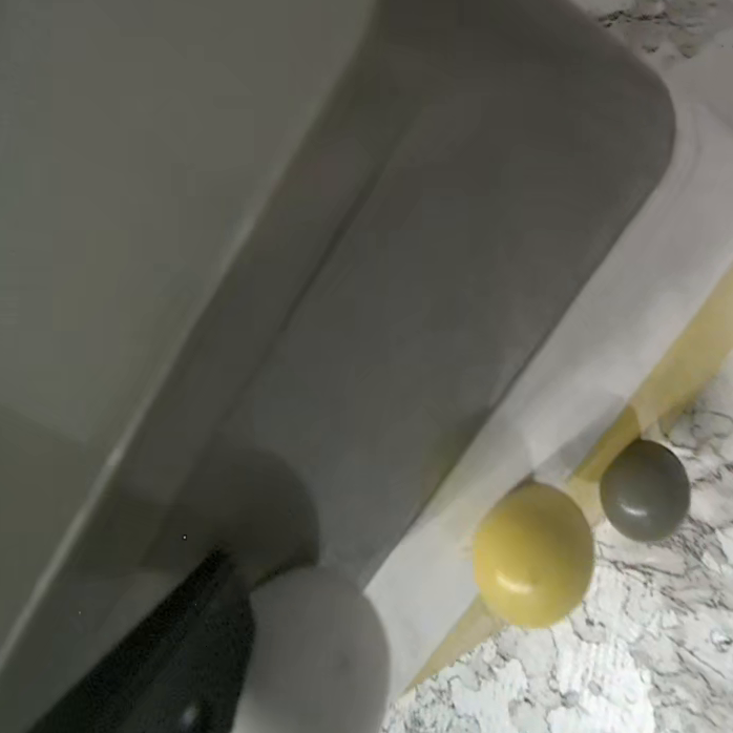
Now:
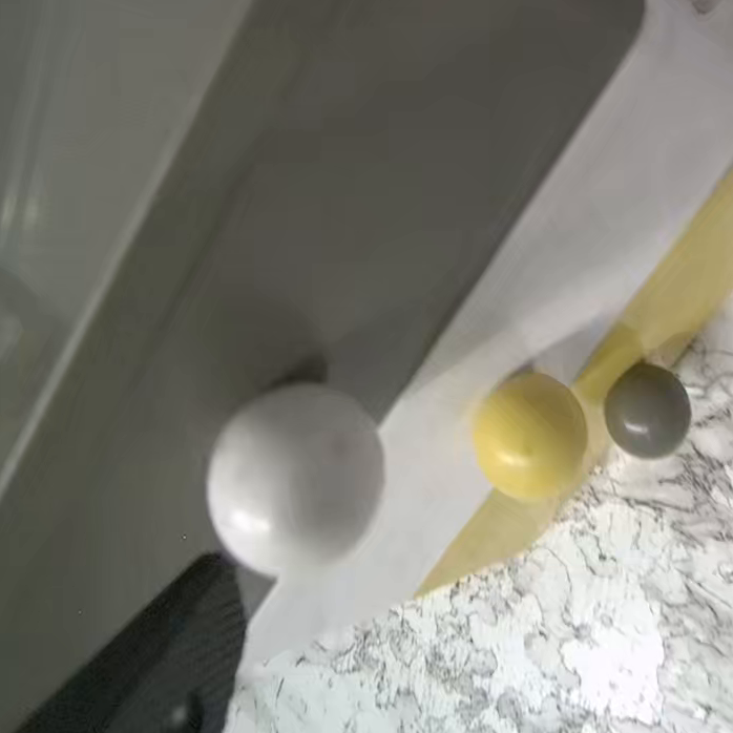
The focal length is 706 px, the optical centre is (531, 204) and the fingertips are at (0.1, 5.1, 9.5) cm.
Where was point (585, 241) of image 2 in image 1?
[595, 352]
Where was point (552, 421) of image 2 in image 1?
[560, 548]
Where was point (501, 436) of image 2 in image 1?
[505, 564]
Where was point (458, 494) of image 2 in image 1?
[449, 599]
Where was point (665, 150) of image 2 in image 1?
[681, 254]
